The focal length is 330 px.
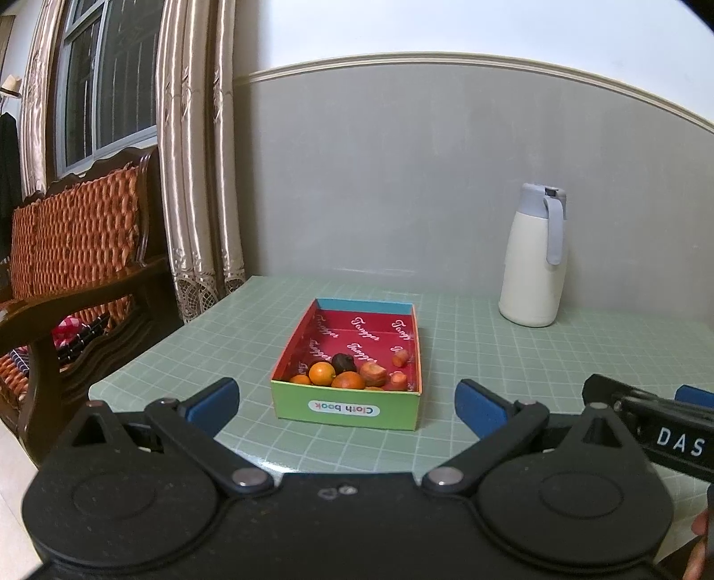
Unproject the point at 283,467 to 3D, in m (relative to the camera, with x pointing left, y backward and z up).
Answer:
(0.069, -0.309, -0.171)

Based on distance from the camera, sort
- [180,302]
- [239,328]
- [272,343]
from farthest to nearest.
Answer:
[180,302] > [239,328] > [272,343]

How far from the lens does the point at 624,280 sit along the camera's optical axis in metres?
0.61

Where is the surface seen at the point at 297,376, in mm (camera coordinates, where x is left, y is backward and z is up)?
(67, -417, -96)

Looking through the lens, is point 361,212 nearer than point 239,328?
No

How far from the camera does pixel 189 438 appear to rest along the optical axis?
0.233ft

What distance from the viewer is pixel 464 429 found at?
1.187 ft

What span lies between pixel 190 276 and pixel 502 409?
85.0 cm

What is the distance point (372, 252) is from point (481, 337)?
13.73 inches

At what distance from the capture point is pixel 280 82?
0.71 meters

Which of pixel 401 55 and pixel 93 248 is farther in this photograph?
pixel 93 248

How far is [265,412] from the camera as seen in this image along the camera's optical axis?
0.39 metres

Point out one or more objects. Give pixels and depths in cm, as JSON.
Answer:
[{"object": "curtain", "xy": [196, 156], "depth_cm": 69.3}, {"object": "shallow cardboard box", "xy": [346, 408], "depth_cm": 35.8}, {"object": "bench", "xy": [78, 230], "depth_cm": 89.8}]

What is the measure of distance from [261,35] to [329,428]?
96.3 cm

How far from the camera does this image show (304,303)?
27.80 inches

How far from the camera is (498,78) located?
0.56 m

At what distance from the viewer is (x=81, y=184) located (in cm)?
89.1

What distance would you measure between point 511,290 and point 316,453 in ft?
1.56
